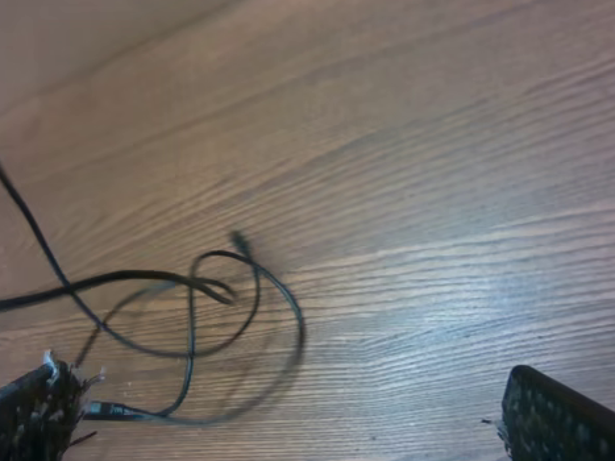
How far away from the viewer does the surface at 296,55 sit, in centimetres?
49.1cm, roughly.
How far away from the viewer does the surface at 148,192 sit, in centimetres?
51.5cm, roughly.
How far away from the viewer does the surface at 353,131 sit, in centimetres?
43.2cm, roughly.
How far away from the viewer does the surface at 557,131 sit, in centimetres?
35.9cm, roughly.
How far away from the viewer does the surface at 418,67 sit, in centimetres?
42.6cm, roughly.
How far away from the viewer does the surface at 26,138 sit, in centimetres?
64.7cm, roughly.
